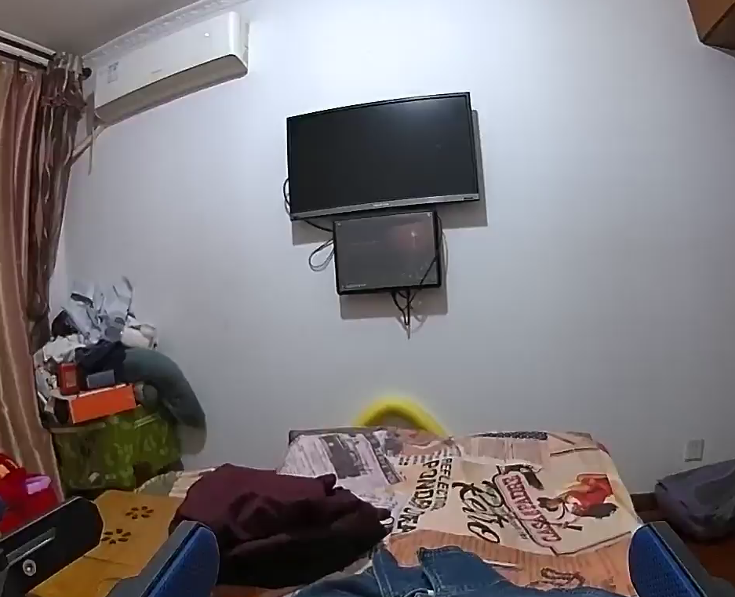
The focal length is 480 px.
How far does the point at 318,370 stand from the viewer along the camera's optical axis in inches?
76.52

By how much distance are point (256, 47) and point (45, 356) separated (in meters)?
1.671

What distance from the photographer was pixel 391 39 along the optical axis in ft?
6.101

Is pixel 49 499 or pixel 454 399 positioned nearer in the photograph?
pixel 49 499

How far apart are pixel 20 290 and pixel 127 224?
61.3cm

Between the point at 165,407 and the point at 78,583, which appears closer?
the point at 78,583

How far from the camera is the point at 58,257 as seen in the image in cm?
219.9

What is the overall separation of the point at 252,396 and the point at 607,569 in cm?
172.0

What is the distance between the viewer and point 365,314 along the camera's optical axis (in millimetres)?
1900

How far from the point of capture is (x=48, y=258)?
2.092 metres

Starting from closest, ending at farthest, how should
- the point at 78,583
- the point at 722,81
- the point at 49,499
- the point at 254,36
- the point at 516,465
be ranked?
the point at 78,583
the point at 516,465
the point at 49,499
the point at 722,81
the point at 254,36

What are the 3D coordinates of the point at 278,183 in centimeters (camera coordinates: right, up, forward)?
(-37.2, 48.6, 197.0)

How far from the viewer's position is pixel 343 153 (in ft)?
6.037

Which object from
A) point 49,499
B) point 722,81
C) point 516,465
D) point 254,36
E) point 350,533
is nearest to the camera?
point 350,533

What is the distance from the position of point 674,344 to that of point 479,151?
3.557 feet

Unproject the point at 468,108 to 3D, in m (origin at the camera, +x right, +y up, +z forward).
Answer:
(0.364, 0.743, 1.735)

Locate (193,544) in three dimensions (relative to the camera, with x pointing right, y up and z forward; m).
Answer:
(-0.040, -0.052, 0.092)

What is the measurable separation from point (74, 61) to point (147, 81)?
66.2 centimetres

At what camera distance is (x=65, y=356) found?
1.815 metres

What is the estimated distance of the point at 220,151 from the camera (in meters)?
2.033

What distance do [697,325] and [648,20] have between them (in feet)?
4.524

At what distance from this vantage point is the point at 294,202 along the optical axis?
1886 millimetres

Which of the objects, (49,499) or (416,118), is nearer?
(49,499)
